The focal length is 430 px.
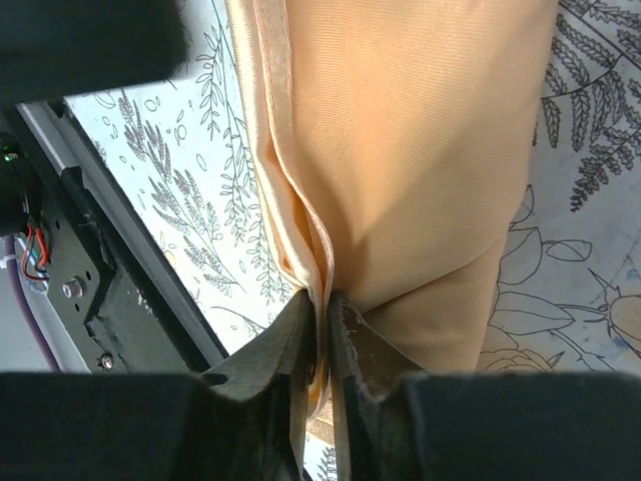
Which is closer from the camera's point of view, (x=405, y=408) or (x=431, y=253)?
(x=405, y=408)

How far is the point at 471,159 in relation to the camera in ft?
0.333

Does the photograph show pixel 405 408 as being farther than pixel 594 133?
No

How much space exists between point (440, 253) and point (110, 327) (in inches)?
9.49

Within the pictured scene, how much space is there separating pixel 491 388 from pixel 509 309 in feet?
0.314

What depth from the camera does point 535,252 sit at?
111 mm

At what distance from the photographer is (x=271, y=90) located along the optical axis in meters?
0.120

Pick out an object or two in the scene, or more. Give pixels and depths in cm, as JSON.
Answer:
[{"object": "napkin", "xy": [395, 151], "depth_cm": 11.2}]

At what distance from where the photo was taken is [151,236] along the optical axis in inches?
9.19

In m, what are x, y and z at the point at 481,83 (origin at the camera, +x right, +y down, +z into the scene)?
(0.036, -0.035, 0.096)

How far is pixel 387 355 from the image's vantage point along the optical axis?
0.088m

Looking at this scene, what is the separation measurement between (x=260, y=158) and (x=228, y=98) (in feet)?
0.162

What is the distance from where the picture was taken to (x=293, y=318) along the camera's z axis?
0.113 meters

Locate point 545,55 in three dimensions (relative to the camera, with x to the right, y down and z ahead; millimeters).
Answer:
(51, -42, 97)

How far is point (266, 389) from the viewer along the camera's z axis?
2.74 inches

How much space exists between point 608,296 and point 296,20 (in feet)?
0.350

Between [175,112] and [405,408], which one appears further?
[175,112]

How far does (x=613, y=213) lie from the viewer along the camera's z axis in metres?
0.099
